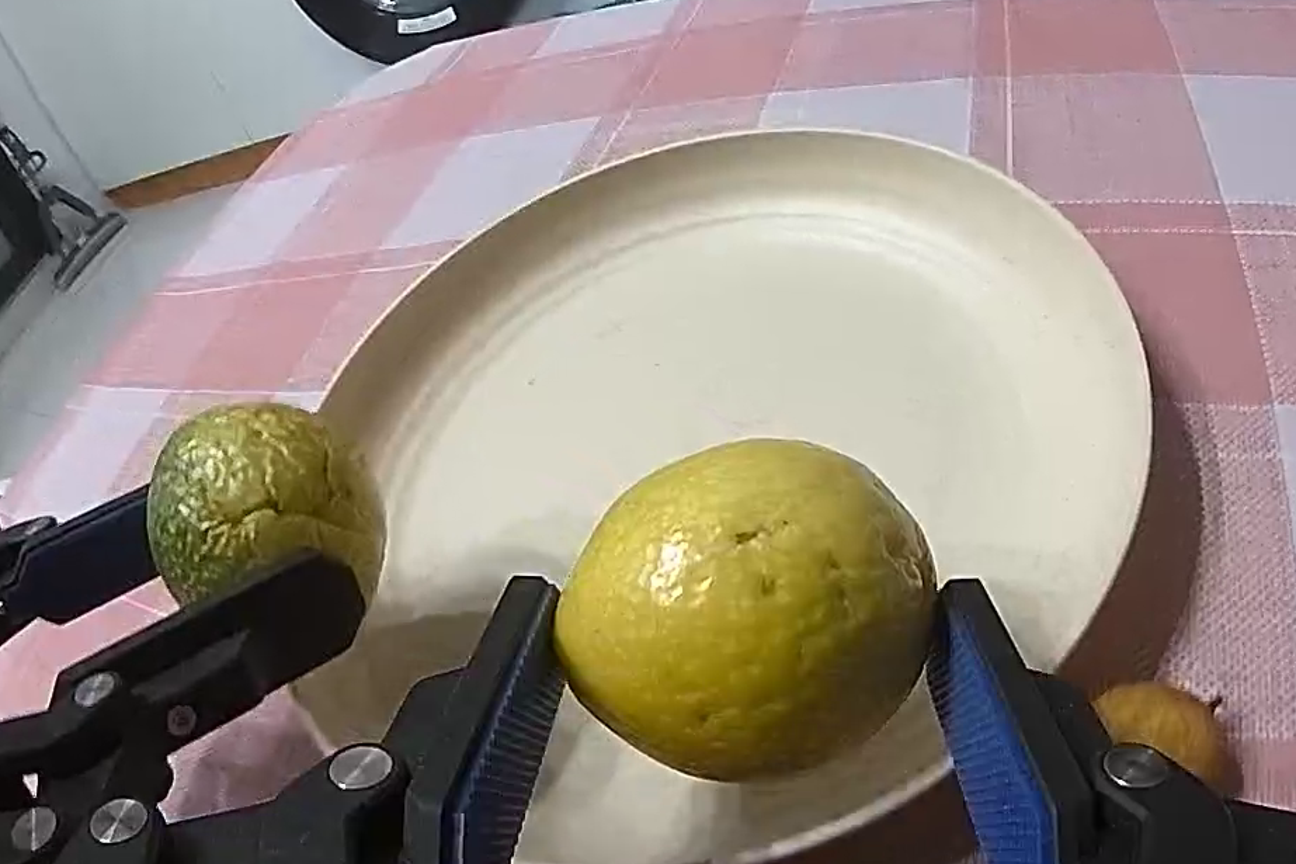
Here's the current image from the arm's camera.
Q1. The yellow-green fruit at pixel (747, 609) — how wide is it in reality, in mm? Number only.
A1. 45

Q2. Who is nearer to the camera, the yellow fruit at pixel (1161, 717) or the cream plate?
A2. yellow fruit

